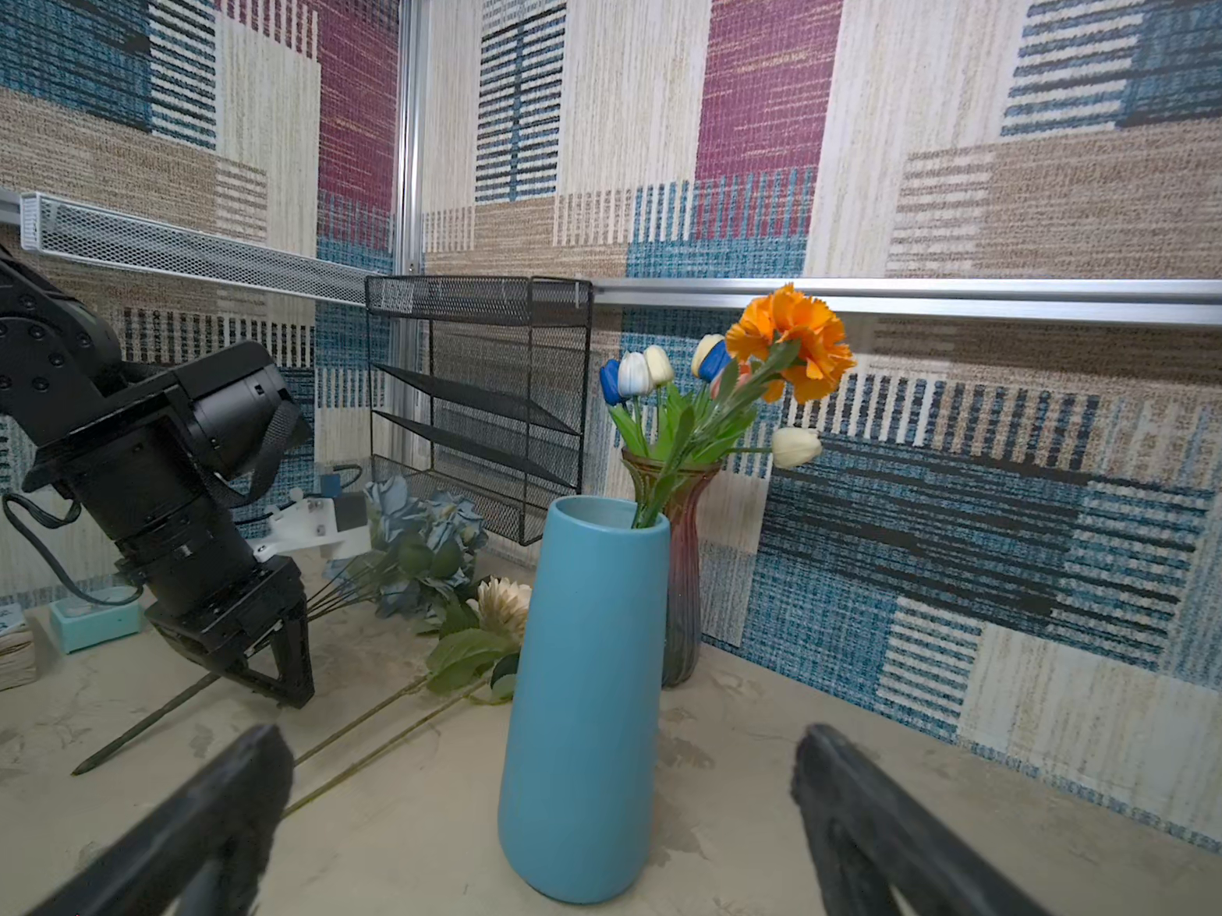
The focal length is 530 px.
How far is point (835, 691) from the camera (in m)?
0.581
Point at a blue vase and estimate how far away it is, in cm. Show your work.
Position in the image: (582, 704)
Edge pixels: (515, 693), (659, 707)
Span in the image = sqrt((659 - 515)^2 + (707 - 693)^2) = 145 px
Real span ≈ 8.5 cm
Depth = focal length * real span / span in the image = 530 * 8.5 / 145 = 31.1 cm
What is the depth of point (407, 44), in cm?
85.4
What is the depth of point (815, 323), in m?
0.310
